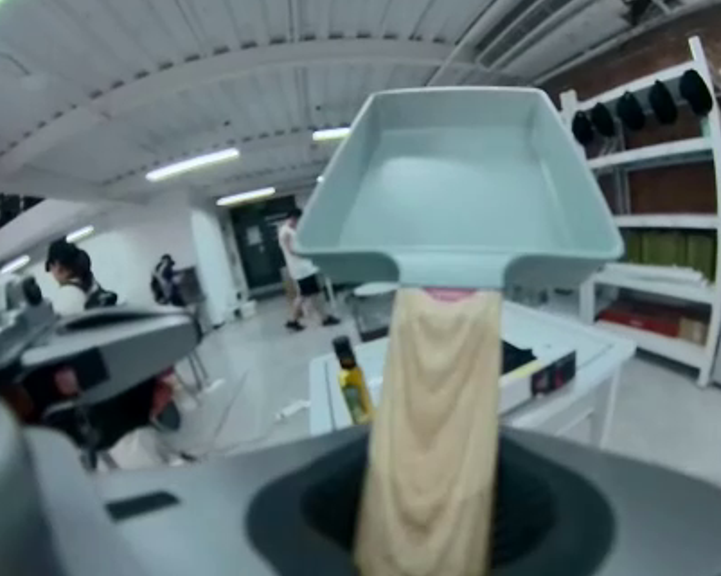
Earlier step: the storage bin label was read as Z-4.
1. I need to know: is the pan at (453, 204) over 0.08 m from the camera?
yep
2. I'm wondering how far the pan at (453, 204) is from point (338, 117).
4.3 m
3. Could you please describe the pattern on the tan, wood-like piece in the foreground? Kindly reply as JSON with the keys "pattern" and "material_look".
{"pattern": "wavy, curved grain lines", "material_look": "wood"}
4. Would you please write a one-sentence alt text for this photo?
A wide-angle view of a bright indoor workspace with a scoop-like object in the foreground and people in the background.
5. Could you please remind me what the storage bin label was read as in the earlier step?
The storage bin label was read as Z-4.
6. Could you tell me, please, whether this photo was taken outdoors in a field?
No, it was taken indoors in a room with ceiling lights.
7. Let me know the depth of point (441, 36).
1.9 m
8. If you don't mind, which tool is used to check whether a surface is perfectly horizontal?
A spirit level
